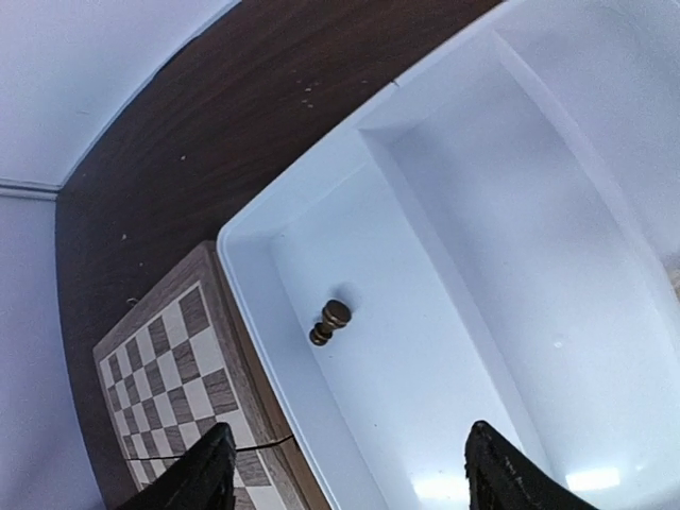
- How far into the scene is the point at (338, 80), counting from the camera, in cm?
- approx. 21.2 cm
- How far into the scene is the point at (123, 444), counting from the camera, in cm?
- approx. 32.8 cm
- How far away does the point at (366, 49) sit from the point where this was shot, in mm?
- approx. 202 mm
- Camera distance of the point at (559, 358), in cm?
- approx. 14.1 cm
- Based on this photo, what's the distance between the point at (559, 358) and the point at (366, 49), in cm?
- approx. 20.5 cm
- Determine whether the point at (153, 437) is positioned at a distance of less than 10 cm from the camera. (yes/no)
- no
